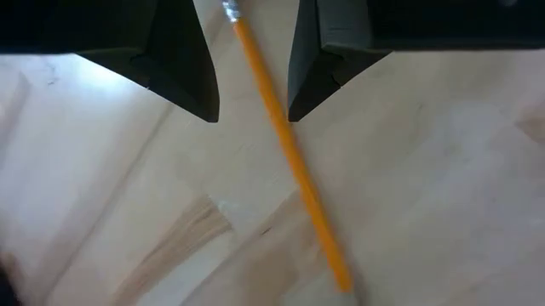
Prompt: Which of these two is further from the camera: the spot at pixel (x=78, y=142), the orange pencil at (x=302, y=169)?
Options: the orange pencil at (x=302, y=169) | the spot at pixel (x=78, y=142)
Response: the spot at pixel (x=78, y=142)

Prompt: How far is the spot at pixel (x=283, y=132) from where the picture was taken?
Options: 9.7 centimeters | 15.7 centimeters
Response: 15.7 centimeters

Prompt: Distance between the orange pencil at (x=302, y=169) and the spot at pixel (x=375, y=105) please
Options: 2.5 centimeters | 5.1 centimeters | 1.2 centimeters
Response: 5.1 centimeters

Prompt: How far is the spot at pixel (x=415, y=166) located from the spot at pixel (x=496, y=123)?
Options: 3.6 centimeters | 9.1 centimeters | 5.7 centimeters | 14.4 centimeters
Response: 3.6 centimeters

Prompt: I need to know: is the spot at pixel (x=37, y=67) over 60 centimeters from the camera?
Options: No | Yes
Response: No

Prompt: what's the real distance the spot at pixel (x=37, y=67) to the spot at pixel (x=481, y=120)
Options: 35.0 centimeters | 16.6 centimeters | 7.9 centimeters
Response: 35.0 centimeters

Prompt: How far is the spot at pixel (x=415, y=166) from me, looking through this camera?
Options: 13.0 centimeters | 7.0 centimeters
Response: 13.0 centimeters

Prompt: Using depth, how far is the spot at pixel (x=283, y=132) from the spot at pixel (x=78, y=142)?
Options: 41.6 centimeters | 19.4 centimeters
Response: 19.4 centimeters

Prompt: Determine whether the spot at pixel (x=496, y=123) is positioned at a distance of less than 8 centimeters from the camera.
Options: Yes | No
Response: No

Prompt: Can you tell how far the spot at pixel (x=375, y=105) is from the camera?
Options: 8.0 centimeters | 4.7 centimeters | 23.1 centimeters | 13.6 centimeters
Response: 13.6 centimeters

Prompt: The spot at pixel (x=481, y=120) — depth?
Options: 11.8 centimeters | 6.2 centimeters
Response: 11.8 centimeters

